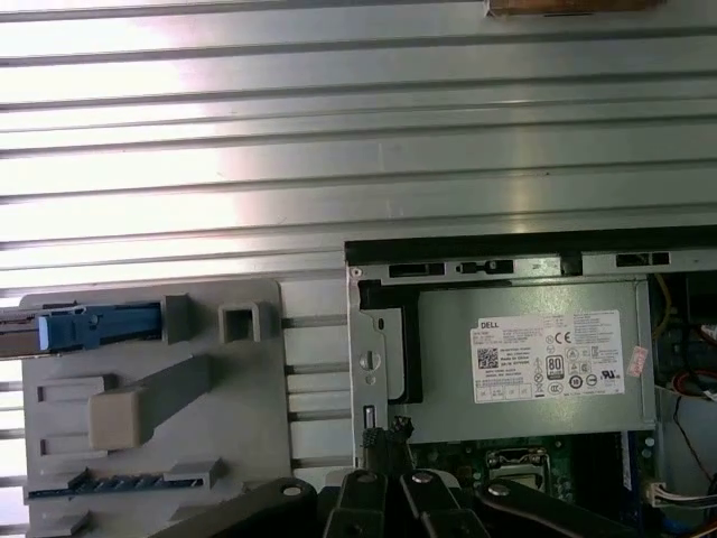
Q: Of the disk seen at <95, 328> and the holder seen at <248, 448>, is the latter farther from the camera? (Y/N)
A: Y
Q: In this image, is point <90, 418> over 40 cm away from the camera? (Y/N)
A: N
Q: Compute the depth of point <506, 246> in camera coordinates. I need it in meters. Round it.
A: 0.21 m from the camera.
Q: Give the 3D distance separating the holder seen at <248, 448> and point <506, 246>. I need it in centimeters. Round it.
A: Just about 27 cm.
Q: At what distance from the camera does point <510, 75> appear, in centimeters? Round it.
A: I'd estimate 39 cm.
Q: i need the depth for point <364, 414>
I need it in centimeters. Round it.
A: Its depth is about 21 cm.
